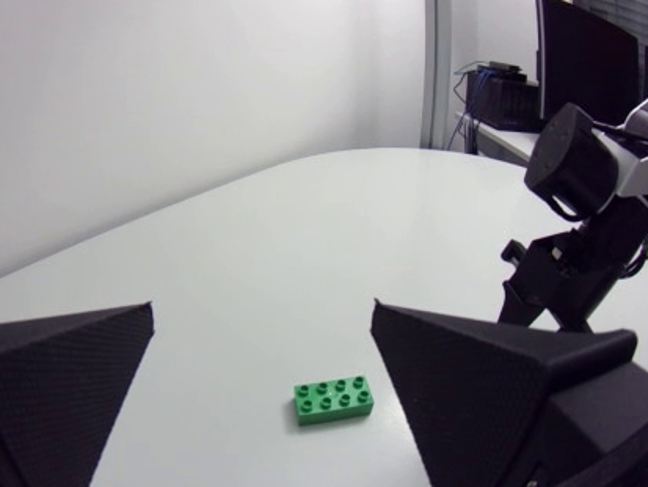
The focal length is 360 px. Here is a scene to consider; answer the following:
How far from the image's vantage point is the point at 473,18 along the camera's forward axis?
5.374 ft

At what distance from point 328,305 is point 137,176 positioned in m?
0.412

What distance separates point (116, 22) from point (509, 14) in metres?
2.038

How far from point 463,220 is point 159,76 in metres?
0.584

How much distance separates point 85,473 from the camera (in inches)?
2.19

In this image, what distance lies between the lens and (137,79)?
48.5cm

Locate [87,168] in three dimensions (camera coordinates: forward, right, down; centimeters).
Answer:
(47.4, -37.9, -11.8)

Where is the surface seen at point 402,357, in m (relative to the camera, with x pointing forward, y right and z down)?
(0.093, 0.022, 0.031)

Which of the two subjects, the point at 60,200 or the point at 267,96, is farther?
the point at 267,96

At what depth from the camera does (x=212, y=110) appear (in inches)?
24.95

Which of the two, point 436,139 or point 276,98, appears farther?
point 436,139

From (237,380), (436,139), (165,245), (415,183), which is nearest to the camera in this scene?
(237,380)

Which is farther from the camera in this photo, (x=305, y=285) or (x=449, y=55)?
(x=449, y=55)

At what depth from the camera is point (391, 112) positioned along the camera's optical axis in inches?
45.07

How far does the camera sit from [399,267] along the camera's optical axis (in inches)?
18.66

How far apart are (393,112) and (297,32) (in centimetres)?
52.5

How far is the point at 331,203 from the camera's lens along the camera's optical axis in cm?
63.5

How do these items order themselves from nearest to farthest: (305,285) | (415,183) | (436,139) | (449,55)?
(305,285), (415,183), (449,55), (436,139)

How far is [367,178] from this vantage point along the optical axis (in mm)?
746

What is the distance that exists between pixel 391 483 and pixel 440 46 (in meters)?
0.930

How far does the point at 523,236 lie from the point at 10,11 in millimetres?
872

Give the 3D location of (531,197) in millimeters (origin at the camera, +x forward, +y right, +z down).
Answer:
(688, 463, -91)

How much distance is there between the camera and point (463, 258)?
19.36 inches
